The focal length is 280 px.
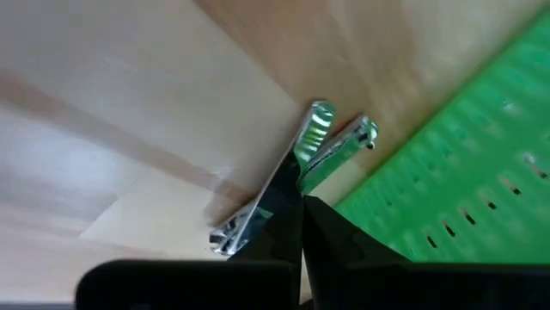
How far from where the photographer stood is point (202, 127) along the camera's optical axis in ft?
0.24

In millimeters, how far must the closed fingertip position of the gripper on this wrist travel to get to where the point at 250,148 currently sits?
38

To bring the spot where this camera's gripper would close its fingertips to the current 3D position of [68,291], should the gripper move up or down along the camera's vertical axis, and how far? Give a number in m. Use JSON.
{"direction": "down", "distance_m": 0.036}

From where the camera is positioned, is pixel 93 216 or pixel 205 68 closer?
pixel 205 68

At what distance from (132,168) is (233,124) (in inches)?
1.18

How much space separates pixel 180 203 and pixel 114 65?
50 mm

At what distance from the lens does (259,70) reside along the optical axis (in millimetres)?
65

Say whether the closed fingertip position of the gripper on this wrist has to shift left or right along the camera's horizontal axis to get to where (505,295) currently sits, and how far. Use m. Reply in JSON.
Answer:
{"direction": "right", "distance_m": 0.020}

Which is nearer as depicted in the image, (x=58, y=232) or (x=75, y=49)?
(x=75, y=49)

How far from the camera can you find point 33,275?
9.9 centimetres

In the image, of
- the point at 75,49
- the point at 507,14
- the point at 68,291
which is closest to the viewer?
the point at 75,49

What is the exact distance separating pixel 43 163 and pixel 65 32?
0.115 feet

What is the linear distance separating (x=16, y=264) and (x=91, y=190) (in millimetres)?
46

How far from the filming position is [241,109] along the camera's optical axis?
0.07 metres

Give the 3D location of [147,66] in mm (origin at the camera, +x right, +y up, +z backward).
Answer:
(-26, 18, -57)

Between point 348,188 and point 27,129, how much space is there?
0.10 meters

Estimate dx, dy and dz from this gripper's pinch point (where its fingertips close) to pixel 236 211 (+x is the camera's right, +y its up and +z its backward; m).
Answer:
(-0.025, -0.002, 0.004)

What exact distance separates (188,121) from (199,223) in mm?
48

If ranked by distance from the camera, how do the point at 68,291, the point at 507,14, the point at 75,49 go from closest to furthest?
the point at 75,49, the point at 507,14, the point at 68,291

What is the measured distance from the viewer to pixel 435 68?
3.11 inches

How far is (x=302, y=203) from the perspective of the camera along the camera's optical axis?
9.7 cm

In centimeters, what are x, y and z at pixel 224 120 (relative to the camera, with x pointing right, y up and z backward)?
(-1.3, 0.9, -7.3)

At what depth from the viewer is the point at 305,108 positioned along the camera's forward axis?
0.254ft

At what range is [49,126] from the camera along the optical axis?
60mm

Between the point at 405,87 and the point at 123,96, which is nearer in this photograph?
the point at 123,96

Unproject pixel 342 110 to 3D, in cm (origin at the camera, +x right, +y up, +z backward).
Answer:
(2.0, 1.3, -8.2)

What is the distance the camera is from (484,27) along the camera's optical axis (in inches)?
2.87
